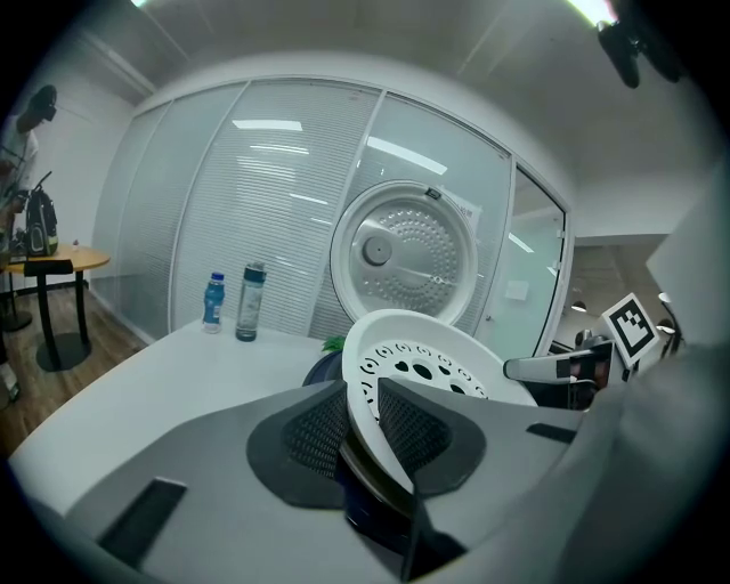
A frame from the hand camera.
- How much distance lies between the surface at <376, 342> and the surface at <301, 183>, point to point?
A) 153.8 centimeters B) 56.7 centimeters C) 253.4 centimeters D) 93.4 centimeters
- D
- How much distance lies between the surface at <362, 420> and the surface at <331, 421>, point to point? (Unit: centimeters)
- 2.1 centimeters
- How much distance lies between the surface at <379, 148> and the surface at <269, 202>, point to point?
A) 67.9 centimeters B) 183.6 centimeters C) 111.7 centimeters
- A
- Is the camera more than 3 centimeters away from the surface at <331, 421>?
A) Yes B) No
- A
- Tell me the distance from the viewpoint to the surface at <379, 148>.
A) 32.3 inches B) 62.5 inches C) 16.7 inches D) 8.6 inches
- A
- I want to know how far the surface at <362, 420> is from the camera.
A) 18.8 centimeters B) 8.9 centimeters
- B
